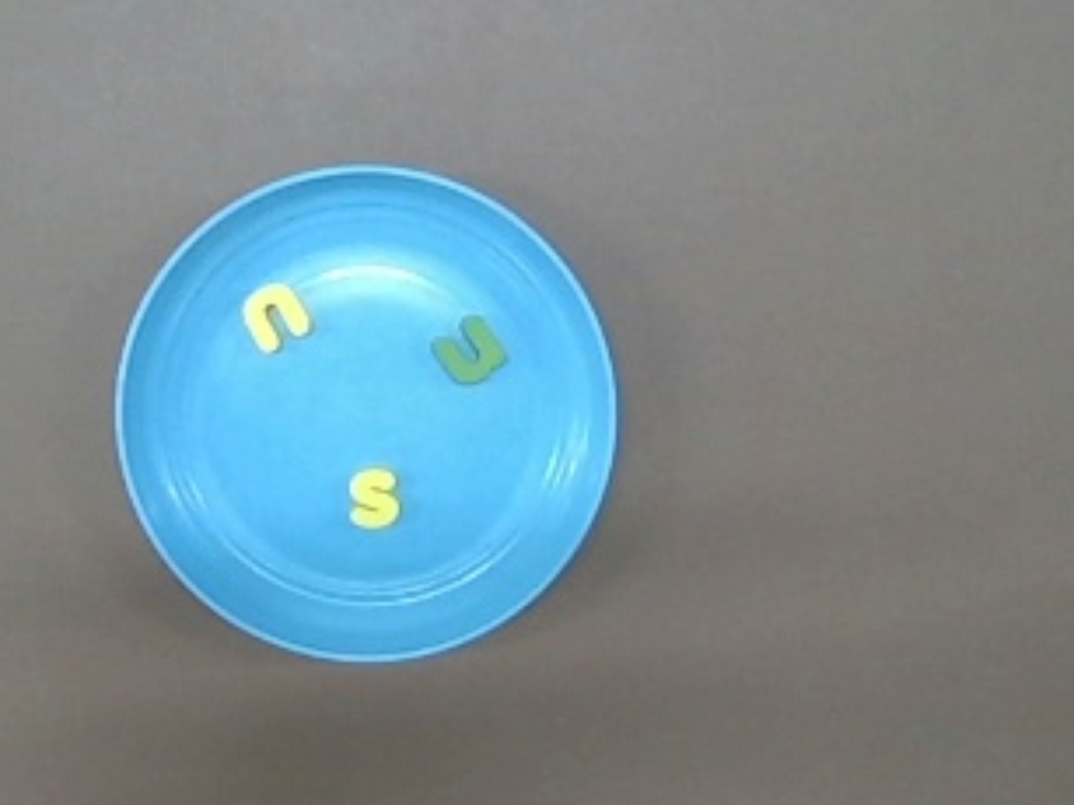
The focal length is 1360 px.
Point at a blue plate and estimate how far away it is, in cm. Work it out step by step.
Pixel: (204, 474)
Endpoints: (117, 414), (617, 414)
Apparent span = 617 - 117 = 500 px
Physical span ≈ 19.7 cm
Distance = focal length × physical span / apparent span = 1360 × 19.7 / 500 = 53.6 cm
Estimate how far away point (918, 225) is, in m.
0.552
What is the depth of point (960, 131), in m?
0.547
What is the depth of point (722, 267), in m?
0.553
